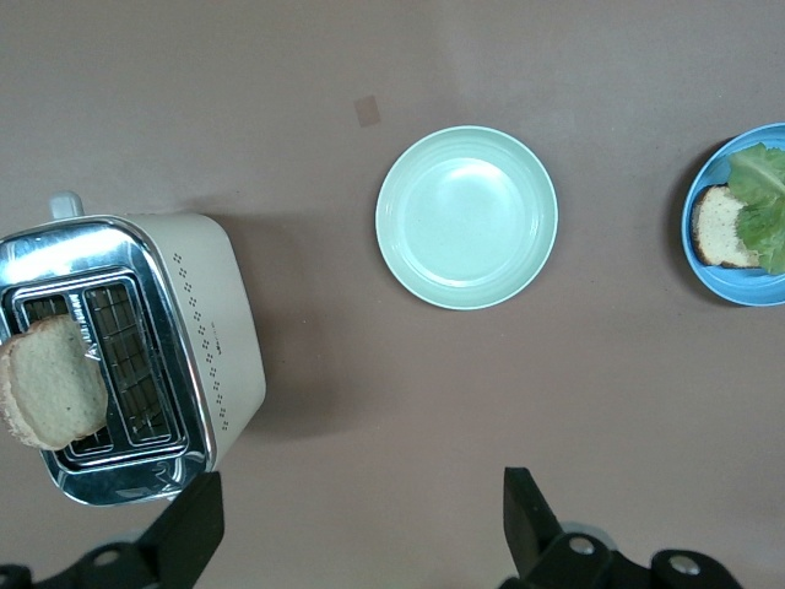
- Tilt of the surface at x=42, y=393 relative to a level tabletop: 77°
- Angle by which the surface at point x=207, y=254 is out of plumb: 1°
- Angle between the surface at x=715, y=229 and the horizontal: 1°
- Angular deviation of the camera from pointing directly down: 10°
